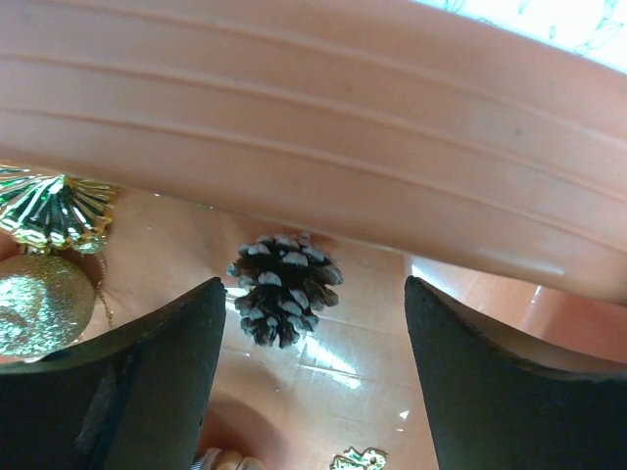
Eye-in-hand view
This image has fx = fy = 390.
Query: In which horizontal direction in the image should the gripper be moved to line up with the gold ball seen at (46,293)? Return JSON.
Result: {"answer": "left"}
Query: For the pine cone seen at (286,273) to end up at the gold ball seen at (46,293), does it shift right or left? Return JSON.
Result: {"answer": "left"}
